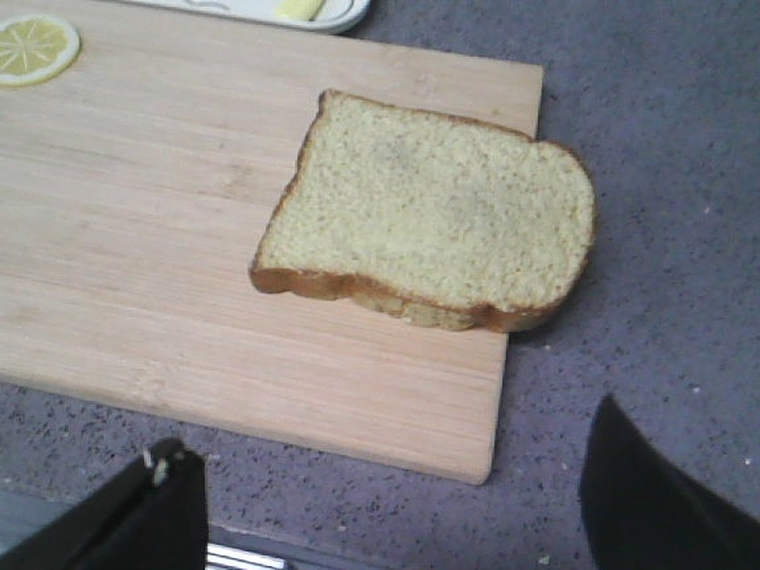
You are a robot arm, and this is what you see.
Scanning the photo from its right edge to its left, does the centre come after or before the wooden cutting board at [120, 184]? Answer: Before
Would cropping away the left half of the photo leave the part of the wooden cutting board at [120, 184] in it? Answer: No
